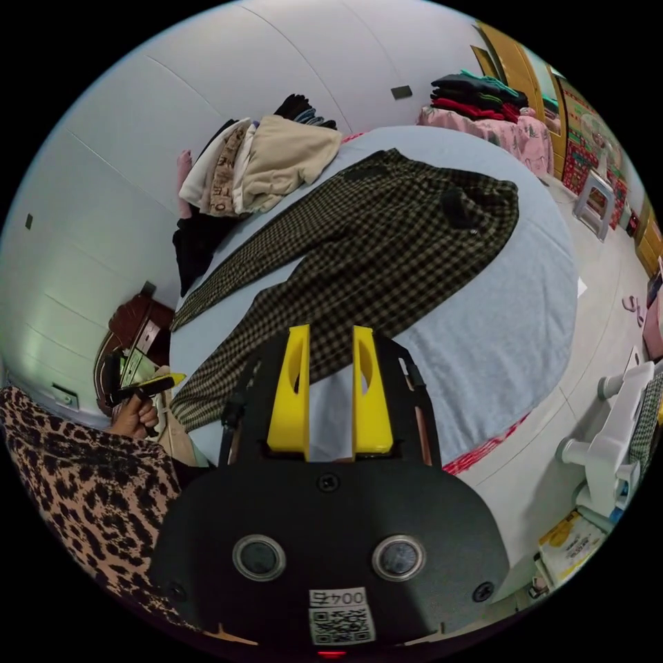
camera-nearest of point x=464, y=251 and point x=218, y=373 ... Point x=464, y=251
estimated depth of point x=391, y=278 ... 31.5 cm
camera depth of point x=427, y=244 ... 29.8 cm
